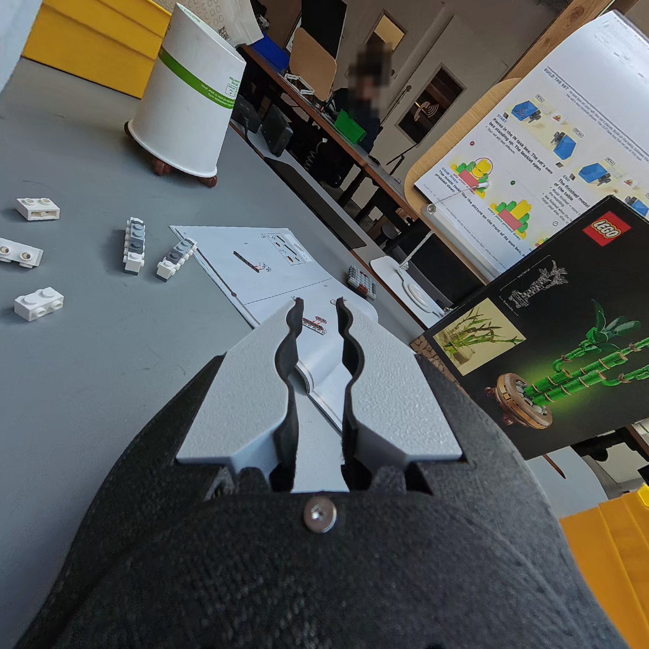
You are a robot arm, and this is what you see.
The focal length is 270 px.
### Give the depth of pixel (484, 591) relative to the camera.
0.041 metres

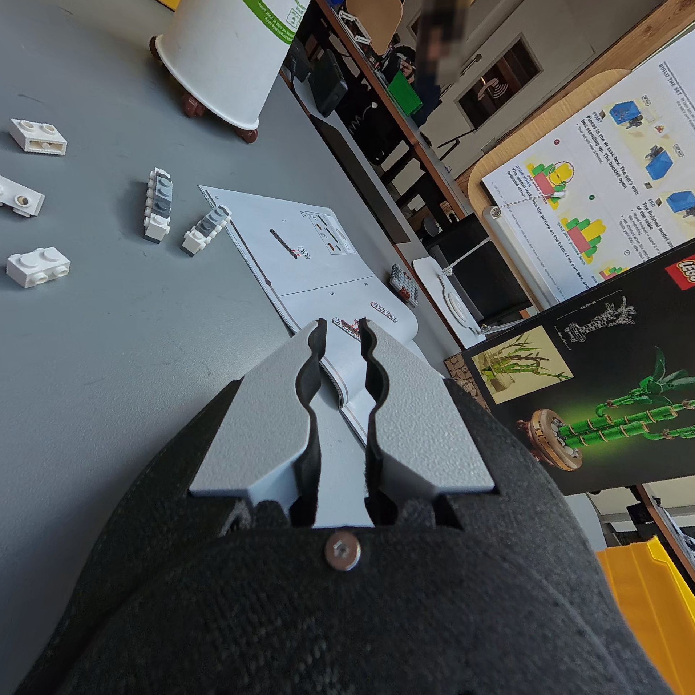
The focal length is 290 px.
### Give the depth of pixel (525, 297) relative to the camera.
1.205 metres

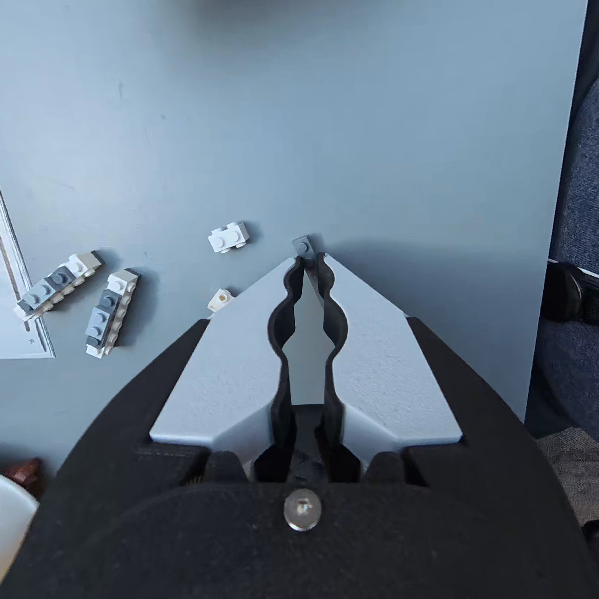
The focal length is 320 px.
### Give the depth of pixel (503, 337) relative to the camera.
0.166 metres

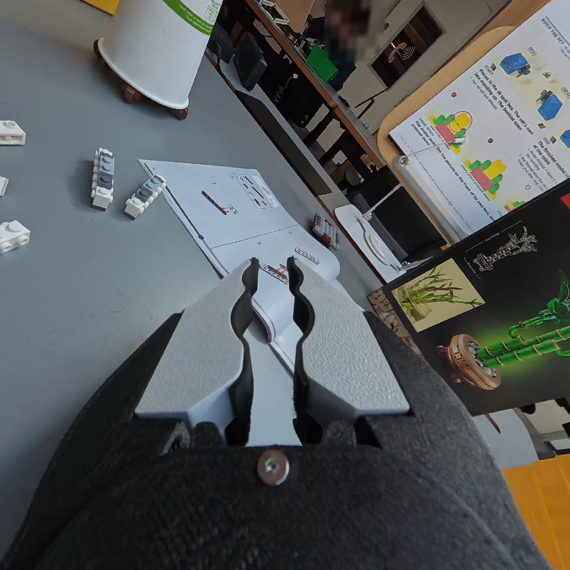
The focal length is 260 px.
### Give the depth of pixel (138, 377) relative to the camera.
0.071 metres

